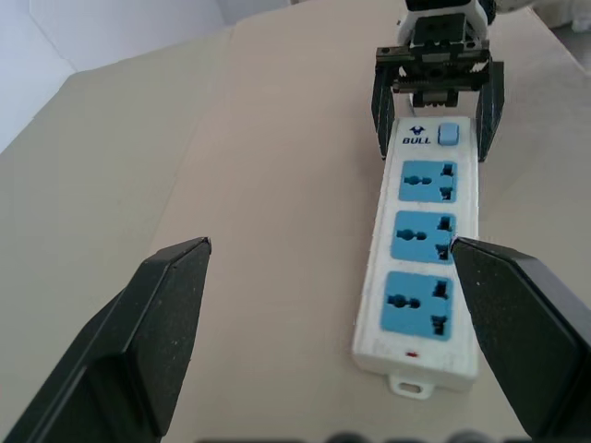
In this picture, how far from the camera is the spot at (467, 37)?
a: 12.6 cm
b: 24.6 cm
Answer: b
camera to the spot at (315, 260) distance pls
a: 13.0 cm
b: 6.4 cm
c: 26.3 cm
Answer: c
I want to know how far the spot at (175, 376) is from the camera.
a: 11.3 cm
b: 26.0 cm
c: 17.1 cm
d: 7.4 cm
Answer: d
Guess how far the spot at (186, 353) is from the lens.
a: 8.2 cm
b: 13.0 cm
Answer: a
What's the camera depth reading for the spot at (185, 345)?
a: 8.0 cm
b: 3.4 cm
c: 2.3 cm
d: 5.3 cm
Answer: a
